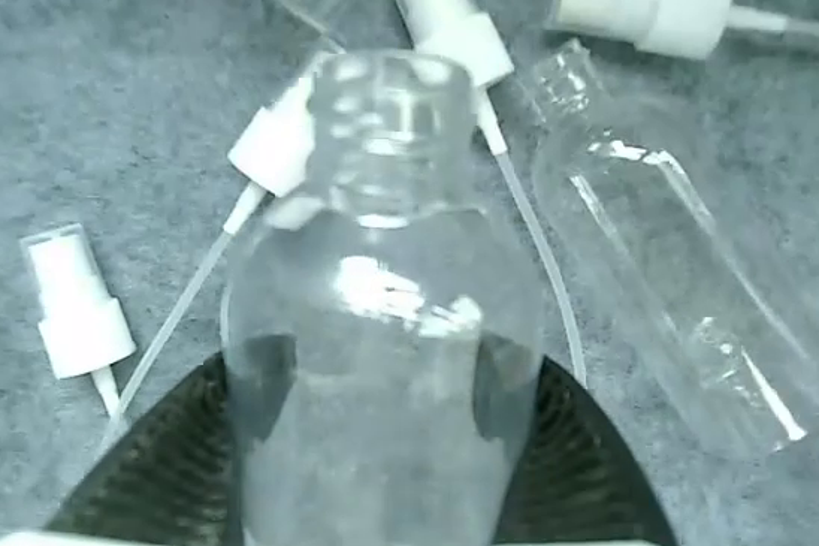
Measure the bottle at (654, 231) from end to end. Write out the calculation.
Real size ≈ 13.5 cm
Edge pixels: (539, 65), (798, 439)
Size in the image = √((798 − 539)² + (439 − 65)²) = 455 px
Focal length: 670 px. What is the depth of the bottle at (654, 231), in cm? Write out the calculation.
Distance from the camera = focal length × real size / size in the image = 670 × 13.5 / 455 = 19.9 cm
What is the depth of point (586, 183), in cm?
19.2
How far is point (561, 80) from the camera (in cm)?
18.7
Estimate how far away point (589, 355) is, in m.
0.202
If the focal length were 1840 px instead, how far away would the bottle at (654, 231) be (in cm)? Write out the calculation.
Distance from the camera = focal length × real size / size in the image = 1840 × 13.5 / 455 = 54.6 cm
